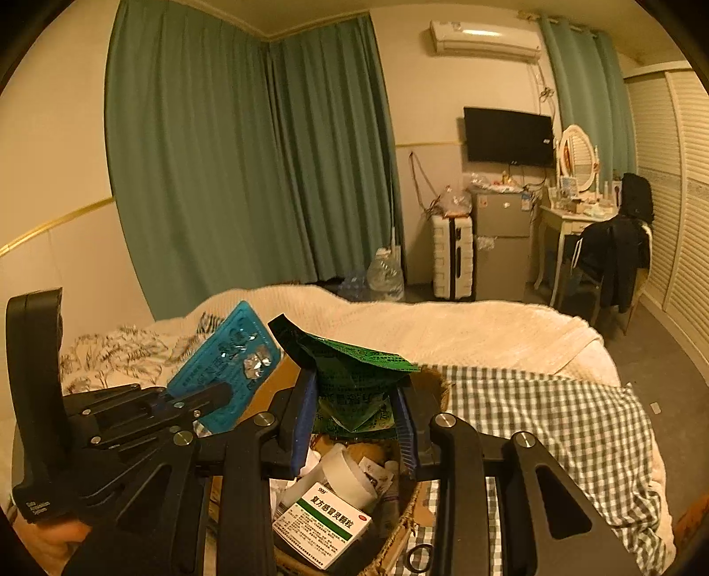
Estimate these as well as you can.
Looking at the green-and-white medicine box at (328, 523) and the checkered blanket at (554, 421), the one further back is the checkered blanket.
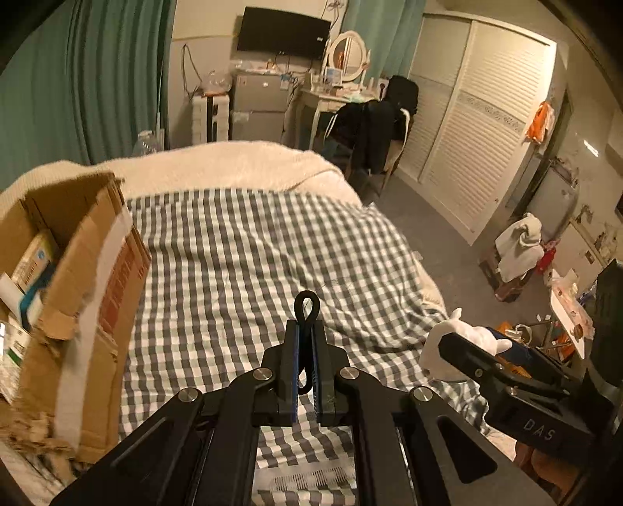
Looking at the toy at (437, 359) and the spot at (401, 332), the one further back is the spot at (401, 332).
